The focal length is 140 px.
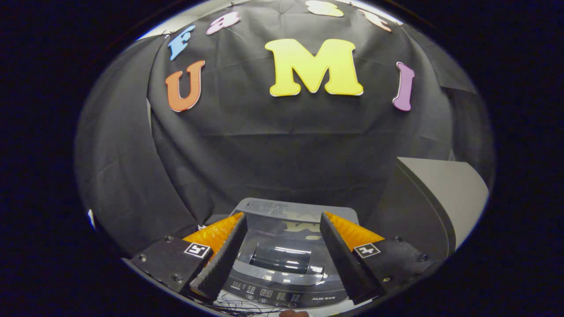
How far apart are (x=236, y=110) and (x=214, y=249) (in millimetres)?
603

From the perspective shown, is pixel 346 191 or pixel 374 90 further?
pixel 346 191

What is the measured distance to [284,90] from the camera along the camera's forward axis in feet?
1.55

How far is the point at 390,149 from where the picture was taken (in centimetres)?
54.1

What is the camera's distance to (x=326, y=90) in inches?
17.91

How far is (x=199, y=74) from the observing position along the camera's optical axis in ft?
1.57

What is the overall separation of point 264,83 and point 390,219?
65.3 cm

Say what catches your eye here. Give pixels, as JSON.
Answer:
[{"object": "control panel", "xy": [275, 294]}, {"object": "grey top-loading washing machine", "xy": [288, 210]}]

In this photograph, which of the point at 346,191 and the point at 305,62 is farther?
the point at 346,191

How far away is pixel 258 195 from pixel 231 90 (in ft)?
2.14

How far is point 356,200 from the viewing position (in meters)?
0.72

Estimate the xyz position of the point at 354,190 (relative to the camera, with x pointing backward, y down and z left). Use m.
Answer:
(-0.689, 0.184, -0.370)

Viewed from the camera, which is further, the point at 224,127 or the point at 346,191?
the point at 346,191

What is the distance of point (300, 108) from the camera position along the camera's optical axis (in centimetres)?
51.0

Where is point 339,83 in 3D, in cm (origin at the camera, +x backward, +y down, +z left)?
(-43.0, -33.2, -20.1)

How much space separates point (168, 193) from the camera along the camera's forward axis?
2.310ft

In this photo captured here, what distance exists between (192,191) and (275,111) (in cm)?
89.6

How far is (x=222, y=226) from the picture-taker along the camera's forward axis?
106 mm
